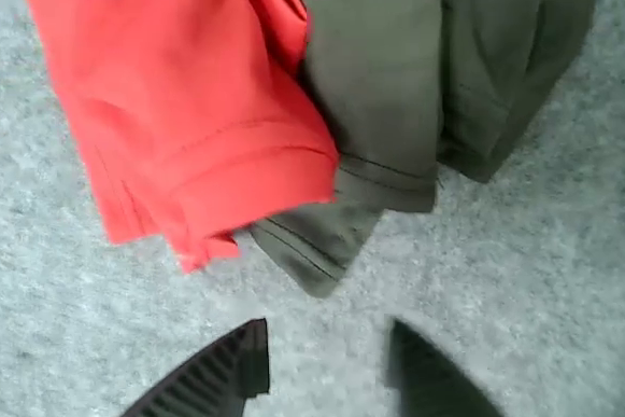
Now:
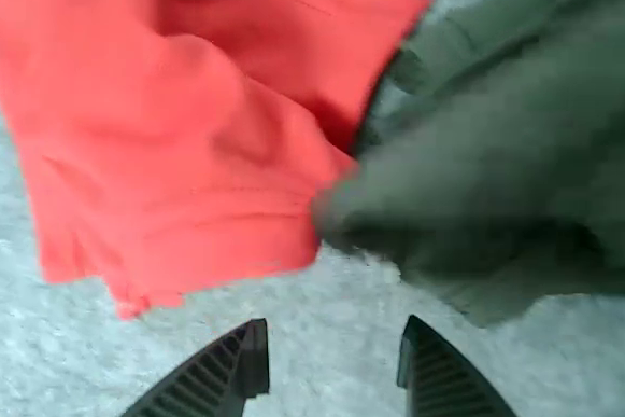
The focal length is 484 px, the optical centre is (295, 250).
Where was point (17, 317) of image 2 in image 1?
[87, 281]
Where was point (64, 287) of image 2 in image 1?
[127, 247]
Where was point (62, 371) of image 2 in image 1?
[135, 329]
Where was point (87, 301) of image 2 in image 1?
[151, 259]
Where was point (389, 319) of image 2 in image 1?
[445, 251]
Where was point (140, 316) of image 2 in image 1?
[203, 269]
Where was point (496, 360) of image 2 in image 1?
[559, 282]
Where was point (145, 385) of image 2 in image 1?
[213, 335]
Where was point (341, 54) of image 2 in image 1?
out of view
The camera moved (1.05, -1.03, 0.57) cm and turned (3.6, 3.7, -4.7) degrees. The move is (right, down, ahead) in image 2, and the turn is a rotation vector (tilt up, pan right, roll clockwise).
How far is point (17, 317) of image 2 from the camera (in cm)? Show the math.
Match in image 1: (87, 281)
Lens distortion: small
With the camera's turn undone = (87, 281) rotated by (-3.6, -3.7, 4.7) degrees = (45, 294)
Parallax in x = 45 - 17 = 28 px
Pixels from centre = 45 - 295 = -250 px
Depth = (focal length · move right - pixels from centre · move ahead) / parallax = (484 · 1.05 - (-250) · 0.57) / 28 = (508.2 - (-142.5)) / 28 = 650.7 / 28 = 23.2 cm
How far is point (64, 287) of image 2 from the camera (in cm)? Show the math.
Match in image 1: (127, 247)
Lens distortion: small
With the camera's turn undone = (127, 247) rotated by (-3.6, -3.7, 4.7) degrees = (91, 262)
Parallax in x = 91 - 64 = 27 px
Pixels from centre = 91 - 295 = -204 px
Depth = (focal length · move right - pixels from centre · move ahead) / parallax = (484 · 1.05 - (-204) · 0.57) / 27 = (508.2 - (-116.28)) / 27 = 624.48 / 27 = 23.1 cm
